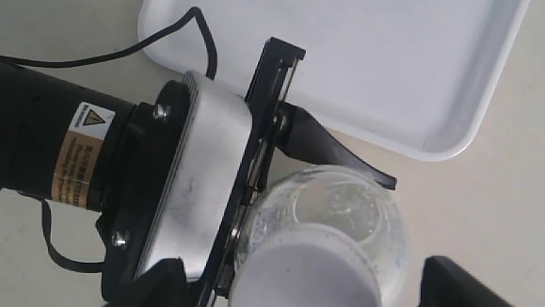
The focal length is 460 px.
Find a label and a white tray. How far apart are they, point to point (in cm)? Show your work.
Label: at (90, 123), depth ≈ 20.5 cm
White tray: at (407, 35), depth ≈ 33.6 cm
Difference in the image plane ≈ 18.5 cm
Depth difference = 33.6 - 20.5 = 13.1 cm
Distance = √(difference in the image plane² + depth difference²) = √(18.5² + 13.1²) = 22.7 cm
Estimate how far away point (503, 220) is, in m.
0.330
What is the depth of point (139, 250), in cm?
15.2
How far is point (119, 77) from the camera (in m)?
0.369
